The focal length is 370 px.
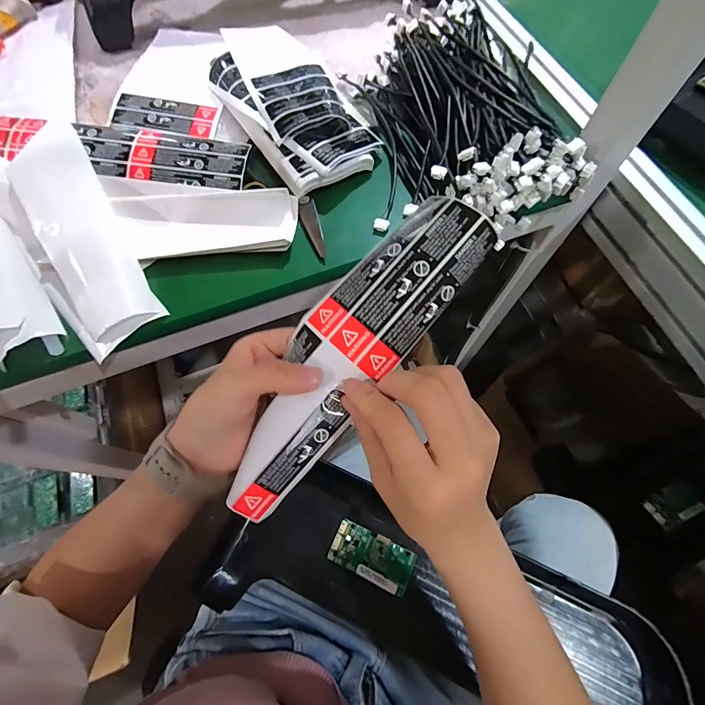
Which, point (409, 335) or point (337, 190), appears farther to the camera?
point (337, 190)

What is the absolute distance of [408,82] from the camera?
1.382ft

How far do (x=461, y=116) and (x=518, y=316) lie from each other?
34.95 inches

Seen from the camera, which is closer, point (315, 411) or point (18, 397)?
point (315, 411)

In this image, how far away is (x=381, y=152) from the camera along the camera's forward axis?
42.0 centimetres

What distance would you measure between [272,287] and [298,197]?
103mm

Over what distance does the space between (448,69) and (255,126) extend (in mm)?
219

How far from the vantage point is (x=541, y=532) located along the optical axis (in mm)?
468

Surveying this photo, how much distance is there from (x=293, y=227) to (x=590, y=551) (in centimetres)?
51.8

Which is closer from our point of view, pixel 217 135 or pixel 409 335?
pixel 409 335

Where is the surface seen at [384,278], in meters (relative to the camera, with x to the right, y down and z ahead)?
(0.021, -0.047, 0.235)

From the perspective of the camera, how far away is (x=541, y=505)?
0.512m

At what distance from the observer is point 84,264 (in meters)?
0.344

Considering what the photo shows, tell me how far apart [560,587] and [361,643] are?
0.798 ft

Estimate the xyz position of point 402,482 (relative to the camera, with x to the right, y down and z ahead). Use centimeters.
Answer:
(2.6, 6.7, 19.0)

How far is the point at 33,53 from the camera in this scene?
1.641 ft

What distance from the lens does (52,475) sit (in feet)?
2.437

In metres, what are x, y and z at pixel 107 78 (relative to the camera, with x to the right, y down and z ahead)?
(-0.305, -0.343, 0.462)

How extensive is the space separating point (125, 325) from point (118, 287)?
3.9cm

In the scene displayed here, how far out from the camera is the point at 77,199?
362mm

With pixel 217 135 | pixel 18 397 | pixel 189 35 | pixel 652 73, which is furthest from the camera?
pixel 189 35

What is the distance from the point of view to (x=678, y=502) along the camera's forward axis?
0.594 m

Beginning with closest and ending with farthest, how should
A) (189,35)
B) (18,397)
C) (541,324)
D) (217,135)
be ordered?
(18,397) < (217,135) < (189,35) < (541,324)
